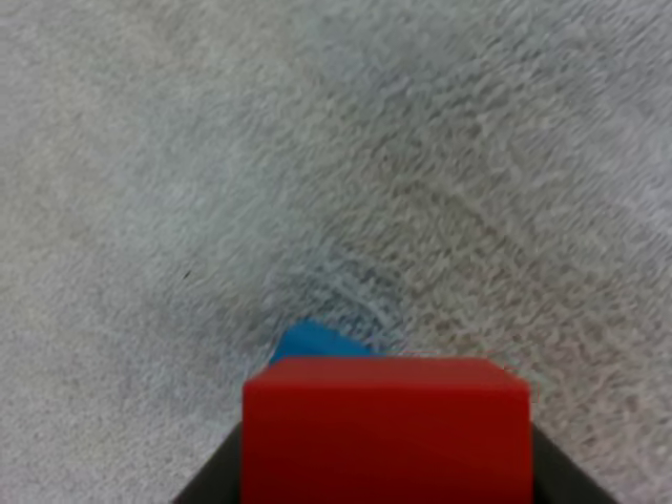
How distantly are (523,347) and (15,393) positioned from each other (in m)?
0.195

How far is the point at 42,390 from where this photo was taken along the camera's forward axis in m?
0.249

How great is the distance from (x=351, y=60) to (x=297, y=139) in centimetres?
3.5

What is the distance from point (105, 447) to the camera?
248mm

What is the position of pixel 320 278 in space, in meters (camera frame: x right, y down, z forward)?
(-0.009, 0.006, 0.241)

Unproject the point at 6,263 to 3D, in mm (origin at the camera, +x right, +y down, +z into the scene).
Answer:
(-131, 0, 250)

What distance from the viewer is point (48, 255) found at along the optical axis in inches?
9.79

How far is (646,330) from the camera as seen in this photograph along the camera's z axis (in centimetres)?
23.0

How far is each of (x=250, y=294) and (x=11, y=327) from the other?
0.310ft

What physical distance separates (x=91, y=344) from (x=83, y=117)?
0.088m

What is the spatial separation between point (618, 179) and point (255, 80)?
0.453ft

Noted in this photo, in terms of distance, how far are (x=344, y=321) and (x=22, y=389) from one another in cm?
12.8

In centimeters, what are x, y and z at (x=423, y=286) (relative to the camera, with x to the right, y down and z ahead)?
(3.0, 0.9, 23.8)

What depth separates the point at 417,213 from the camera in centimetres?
23.8

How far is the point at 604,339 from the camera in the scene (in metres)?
0.231

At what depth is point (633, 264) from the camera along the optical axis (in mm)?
230

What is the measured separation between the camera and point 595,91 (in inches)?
9.12

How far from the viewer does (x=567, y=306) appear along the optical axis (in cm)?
23.3
